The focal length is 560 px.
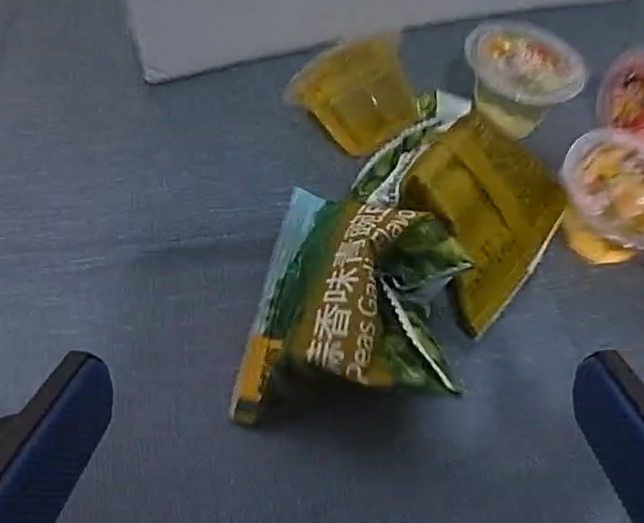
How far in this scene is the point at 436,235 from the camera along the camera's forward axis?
143 mm

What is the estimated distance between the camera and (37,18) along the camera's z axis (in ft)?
0.774

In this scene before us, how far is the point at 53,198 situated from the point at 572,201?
169 mm

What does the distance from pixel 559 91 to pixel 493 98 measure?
0.084 feet

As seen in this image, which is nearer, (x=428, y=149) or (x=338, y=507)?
(x=338, y=507)

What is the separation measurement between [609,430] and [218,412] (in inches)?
3.85

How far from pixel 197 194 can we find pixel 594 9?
23.6 centimetres

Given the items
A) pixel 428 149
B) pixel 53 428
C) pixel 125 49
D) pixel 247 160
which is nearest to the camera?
pixel 53 428

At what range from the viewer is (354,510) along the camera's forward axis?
13.4 centimetres

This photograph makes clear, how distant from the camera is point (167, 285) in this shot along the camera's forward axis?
16.6cm

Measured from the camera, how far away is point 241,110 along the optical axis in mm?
205

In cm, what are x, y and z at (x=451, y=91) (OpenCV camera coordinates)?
(5.2, -6.8, 21.6)

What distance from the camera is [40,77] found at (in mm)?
213

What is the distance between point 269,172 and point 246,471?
99mm

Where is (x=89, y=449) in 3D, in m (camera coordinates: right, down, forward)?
(-0.045, 0.037, 0.099)

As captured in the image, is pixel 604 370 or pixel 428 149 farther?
pixel 428 149

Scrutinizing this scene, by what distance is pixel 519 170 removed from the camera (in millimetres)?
169

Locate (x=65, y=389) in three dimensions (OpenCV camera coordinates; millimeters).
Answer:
(-46, 24, 93)

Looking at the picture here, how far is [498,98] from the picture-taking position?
19.2 centimetres

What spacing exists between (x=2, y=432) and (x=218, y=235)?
0.345ft

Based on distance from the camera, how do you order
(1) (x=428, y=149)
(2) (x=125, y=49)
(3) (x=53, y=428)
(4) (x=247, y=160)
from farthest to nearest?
1. (2) (x=125, y=49)
2. (4) (x=247, y=160)
3. (1) (x=428, y=149)
4. (3) (x=53, y=428)

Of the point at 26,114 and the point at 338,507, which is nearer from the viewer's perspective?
the point at 338,507

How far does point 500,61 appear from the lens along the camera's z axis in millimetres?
185
